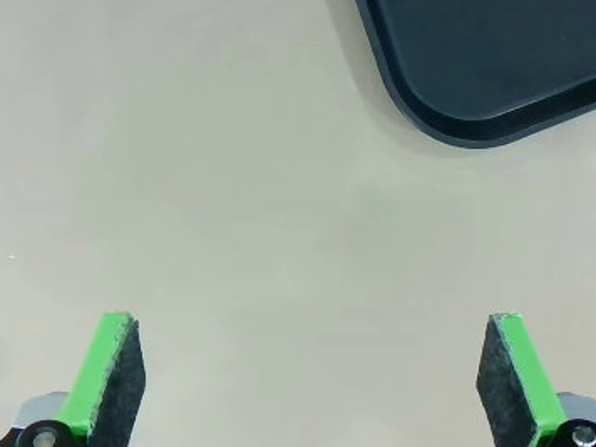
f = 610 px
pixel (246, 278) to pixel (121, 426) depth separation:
0.23 m
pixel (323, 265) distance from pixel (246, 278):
0.04 m
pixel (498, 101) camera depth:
0.33 m
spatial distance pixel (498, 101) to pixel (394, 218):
0.09 m
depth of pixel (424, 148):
0.33 m
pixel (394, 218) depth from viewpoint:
0.34 m
